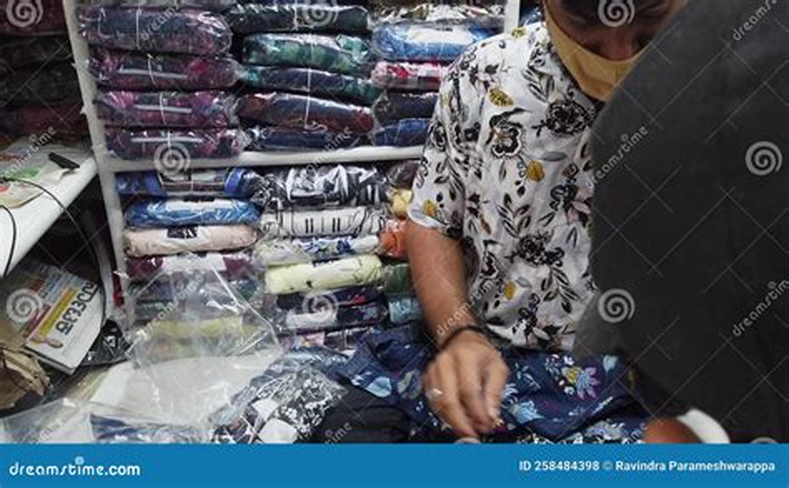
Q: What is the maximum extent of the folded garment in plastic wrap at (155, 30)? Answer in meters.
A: Roughly 0.3 m
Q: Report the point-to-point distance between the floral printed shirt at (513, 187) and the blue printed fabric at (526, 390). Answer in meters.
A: Roughly 0.3 m
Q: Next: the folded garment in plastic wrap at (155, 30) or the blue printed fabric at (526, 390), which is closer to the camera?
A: The blue printed fabric
